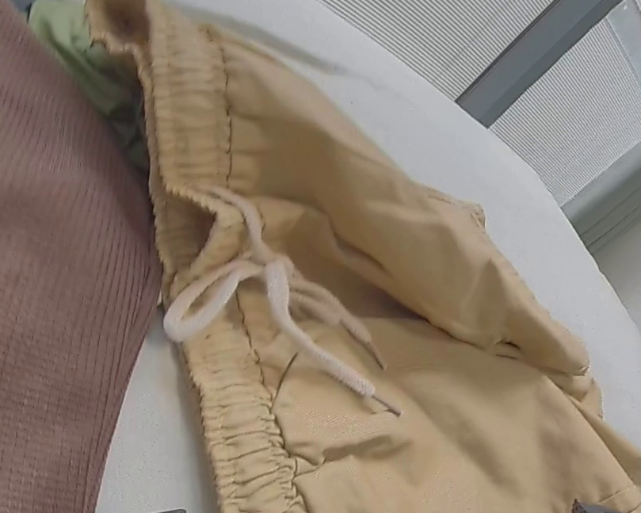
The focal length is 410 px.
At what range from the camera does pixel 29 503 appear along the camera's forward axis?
88mm

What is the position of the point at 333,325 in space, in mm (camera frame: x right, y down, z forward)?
(6, 35, 206)

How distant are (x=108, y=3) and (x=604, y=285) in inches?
48.29

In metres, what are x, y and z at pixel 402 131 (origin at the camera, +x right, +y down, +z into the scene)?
(0.114, -0.182, 0.576)

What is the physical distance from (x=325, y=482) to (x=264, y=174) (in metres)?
0.13

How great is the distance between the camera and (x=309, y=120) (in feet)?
0.55

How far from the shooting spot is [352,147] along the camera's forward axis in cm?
17.7

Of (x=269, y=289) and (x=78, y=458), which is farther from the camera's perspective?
(x=269, y=289)

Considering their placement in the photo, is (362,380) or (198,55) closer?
(198,55)

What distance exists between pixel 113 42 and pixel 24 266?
0.358ft

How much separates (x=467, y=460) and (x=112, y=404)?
0.630 ft

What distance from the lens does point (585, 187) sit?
165.1 centimetres

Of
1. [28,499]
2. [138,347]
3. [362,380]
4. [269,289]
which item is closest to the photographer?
[28,499]

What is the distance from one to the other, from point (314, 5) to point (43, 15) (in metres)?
0.80

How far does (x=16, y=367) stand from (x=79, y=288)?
0.03 metres

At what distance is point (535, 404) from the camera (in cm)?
25.7

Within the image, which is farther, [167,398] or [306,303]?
[306,303]

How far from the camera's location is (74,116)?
0.16 meters

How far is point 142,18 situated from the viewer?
16.8cm

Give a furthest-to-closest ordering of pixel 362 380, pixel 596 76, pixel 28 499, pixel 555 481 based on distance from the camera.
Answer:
pixel 596 76 > pixel 555 481 > pixel 362 380 > pixel 28 499

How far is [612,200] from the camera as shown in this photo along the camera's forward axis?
159.3cm

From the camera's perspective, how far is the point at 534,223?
795mm

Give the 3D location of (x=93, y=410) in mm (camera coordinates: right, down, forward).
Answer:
(-74, 47, 117)
